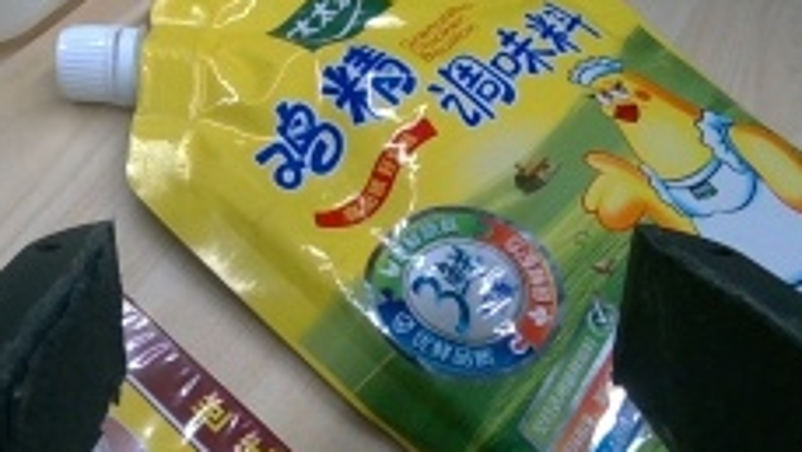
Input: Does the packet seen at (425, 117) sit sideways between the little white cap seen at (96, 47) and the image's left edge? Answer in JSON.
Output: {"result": "no"}
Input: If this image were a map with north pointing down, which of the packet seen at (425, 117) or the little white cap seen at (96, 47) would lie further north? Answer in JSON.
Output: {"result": "the packet"}
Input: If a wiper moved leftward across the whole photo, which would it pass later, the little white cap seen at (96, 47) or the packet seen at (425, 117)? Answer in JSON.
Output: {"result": "the little white cap"}
